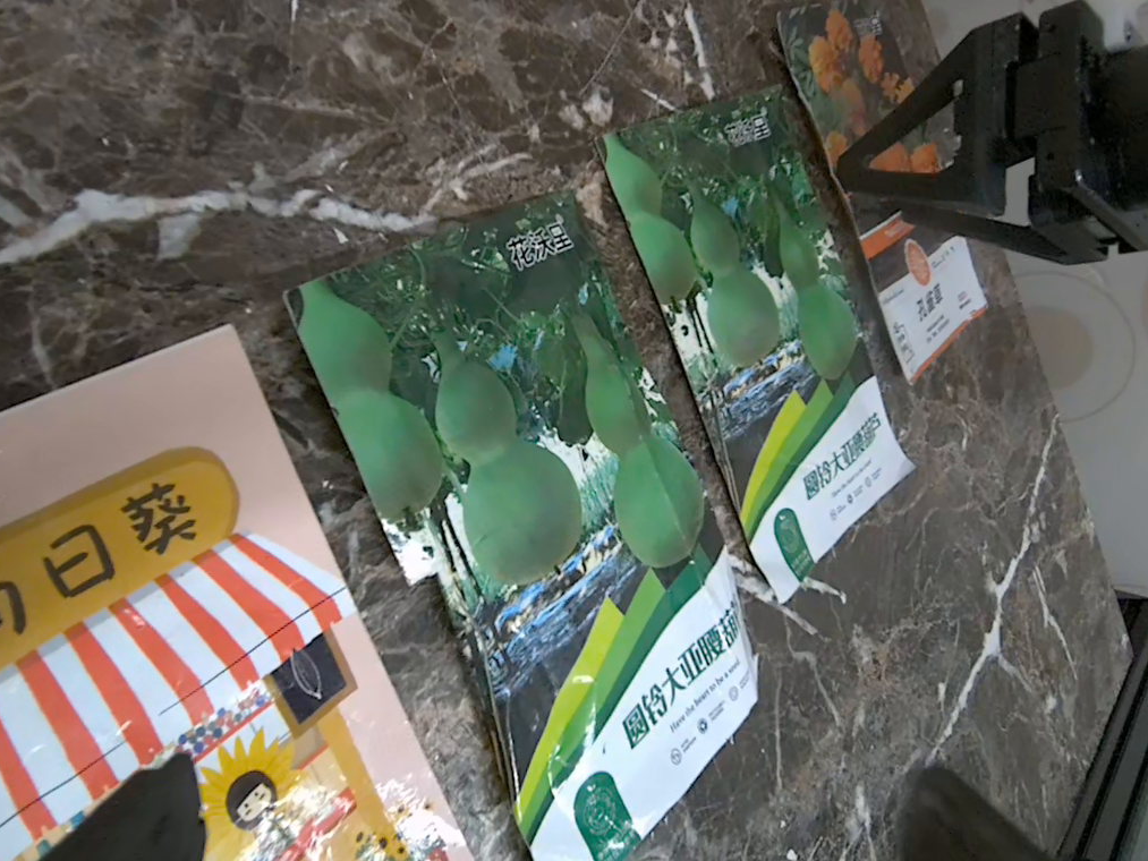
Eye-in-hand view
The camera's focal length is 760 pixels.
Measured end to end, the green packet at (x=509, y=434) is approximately 17.4 cm.
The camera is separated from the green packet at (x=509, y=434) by 22.1 cm.
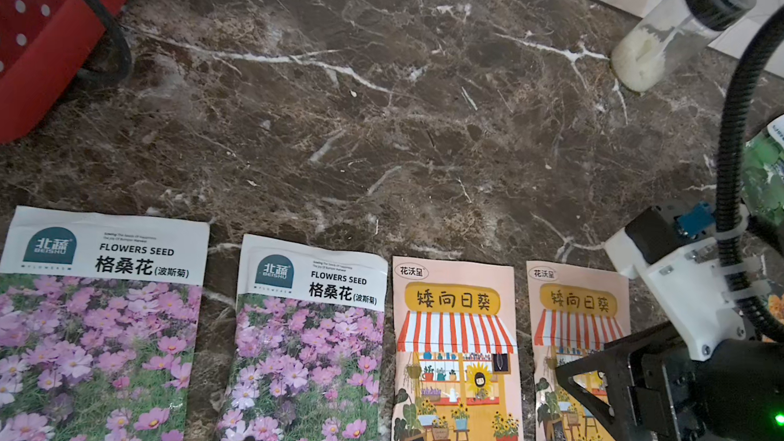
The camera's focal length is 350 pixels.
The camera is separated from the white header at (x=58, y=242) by 22.0 cm.
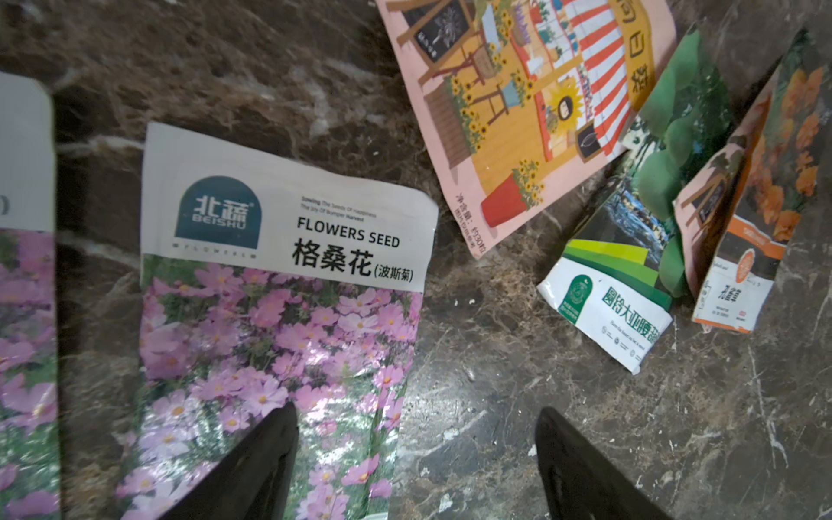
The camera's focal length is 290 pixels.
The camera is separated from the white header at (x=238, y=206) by 10.7 cm.
